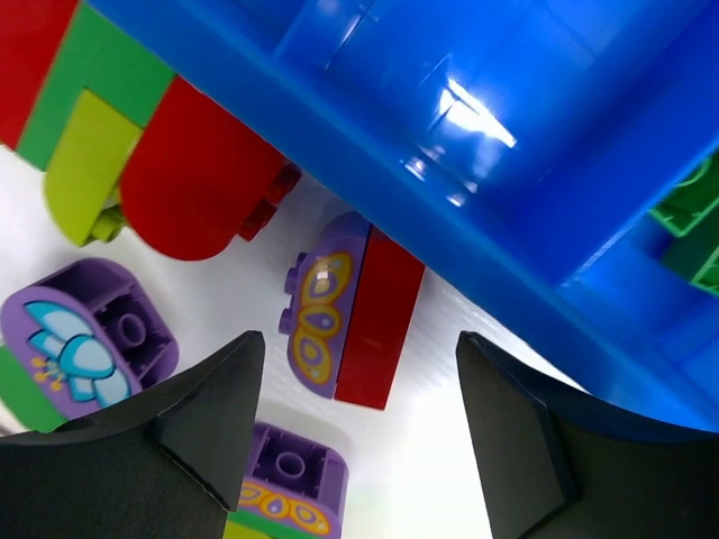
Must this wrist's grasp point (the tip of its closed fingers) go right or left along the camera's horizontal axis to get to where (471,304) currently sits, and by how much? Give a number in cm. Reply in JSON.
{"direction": "right", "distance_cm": 4.4}

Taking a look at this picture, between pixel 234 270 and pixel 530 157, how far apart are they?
0.387 ft

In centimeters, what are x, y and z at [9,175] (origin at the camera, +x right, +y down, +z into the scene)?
(-13.7, -3.8, 16.7)

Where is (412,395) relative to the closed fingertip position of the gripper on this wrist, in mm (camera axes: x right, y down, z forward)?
(23, 31, 45)

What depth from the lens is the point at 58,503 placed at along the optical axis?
0.052 meters

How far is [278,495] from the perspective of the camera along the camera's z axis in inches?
7.07

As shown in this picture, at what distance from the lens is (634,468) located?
52 millimetres

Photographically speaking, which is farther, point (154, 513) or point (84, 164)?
point (84, 164)

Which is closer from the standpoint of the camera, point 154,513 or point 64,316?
point 154,513

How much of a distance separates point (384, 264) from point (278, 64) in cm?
7.4

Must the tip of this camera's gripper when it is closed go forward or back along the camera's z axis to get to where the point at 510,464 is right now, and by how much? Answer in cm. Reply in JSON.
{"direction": "back", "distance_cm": 5.4}

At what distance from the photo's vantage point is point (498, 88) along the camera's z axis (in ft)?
0.462

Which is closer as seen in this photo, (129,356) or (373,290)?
(373,290)

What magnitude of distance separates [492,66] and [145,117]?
10.6 cm

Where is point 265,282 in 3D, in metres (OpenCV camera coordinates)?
(-0.041, 0.003, 0.177)

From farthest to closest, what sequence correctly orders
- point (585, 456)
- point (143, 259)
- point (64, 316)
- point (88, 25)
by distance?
1. point (143, 259)
2. point (64, 316)
3. point (88, 25)
4. point (585, 456)

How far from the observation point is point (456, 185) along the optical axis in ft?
0.482

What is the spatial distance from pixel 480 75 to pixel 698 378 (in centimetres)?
12.3

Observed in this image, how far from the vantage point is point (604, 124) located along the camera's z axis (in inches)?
5.39

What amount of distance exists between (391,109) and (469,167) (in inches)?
1.29

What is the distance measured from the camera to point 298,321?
5.85 inches

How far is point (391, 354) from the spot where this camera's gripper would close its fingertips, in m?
0.012

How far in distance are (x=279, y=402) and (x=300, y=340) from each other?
6.3cm

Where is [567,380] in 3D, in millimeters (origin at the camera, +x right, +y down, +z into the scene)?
(82, 43, 179)

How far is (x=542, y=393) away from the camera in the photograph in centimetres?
8.9

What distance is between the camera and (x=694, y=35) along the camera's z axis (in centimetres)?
12.5

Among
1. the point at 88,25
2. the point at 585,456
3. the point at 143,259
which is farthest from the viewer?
the point at 143,259
